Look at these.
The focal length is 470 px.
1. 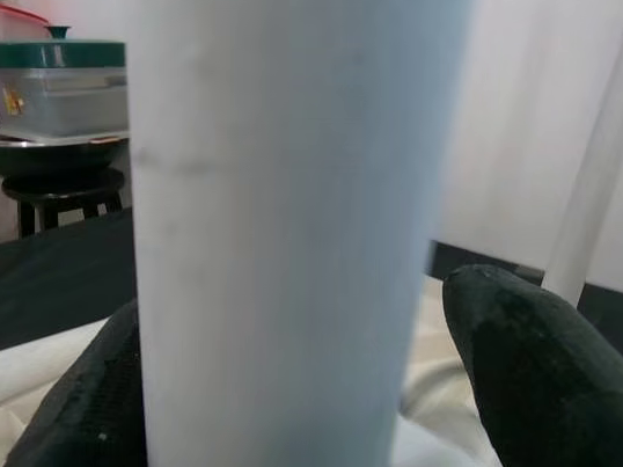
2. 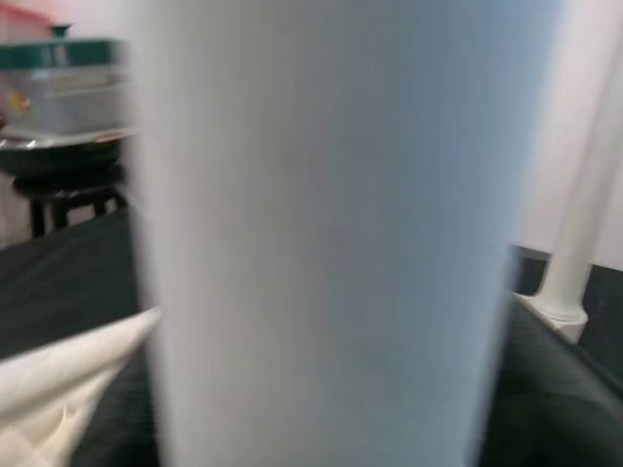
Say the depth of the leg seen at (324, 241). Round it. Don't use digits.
Six centimetres
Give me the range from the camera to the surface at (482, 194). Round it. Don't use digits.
Six centimetres
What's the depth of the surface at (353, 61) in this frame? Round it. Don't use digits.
Five centimetres
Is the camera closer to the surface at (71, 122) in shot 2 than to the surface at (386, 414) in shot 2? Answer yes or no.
No
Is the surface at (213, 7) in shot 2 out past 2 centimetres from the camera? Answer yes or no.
Yes
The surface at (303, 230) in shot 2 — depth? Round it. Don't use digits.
Six centimetres
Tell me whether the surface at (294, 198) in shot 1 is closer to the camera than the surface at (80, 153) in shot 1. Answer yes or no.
Yes
